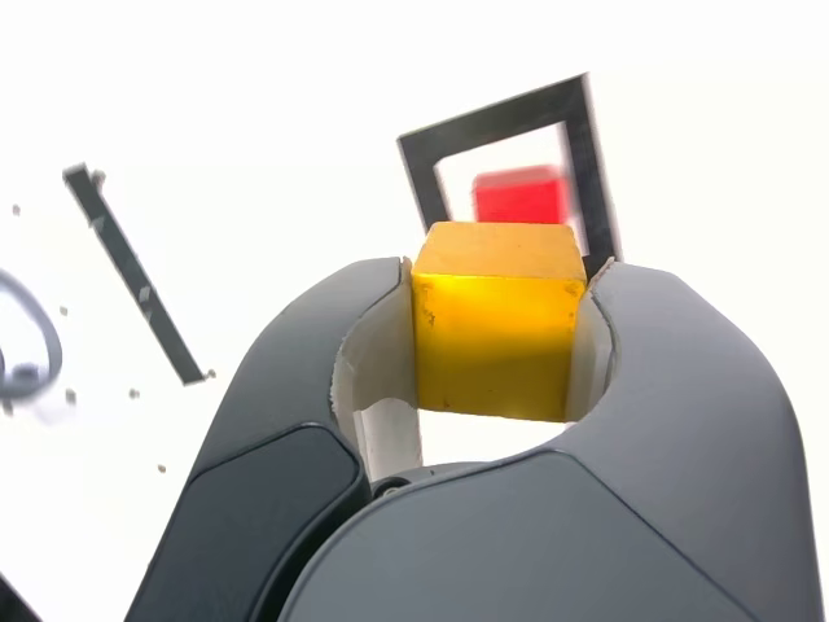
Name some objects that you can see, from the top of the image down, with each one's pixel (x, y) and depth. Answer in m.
- black square frame: [566, 103]; 0.241 m
- black flat bar: [100, 217]; 0.296 m
- gray ring: [53, 364]; 0.340 m

